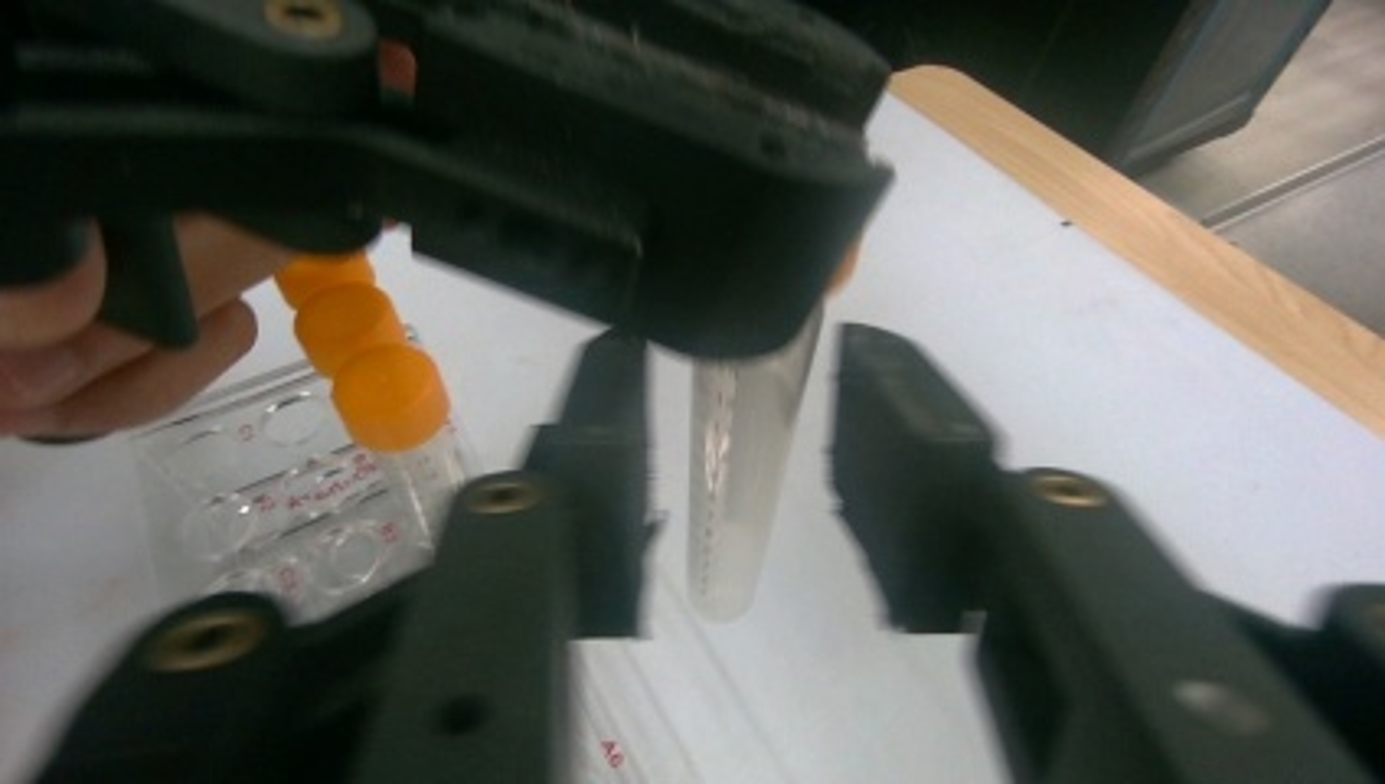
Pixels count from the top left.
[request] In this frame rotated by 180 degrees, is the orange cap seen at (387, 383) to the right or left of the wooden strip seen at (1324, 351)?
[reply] right
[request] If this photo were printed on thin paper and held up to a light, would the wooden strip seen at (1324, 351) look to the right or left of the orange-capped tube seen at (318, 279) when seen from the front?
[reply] right
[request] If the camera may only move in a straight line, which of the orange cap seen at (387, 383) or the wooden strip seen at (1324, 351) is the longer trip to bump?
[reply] the wooden strip
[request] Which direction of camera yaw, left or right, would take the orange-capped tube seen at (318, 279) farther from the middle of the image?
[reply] right
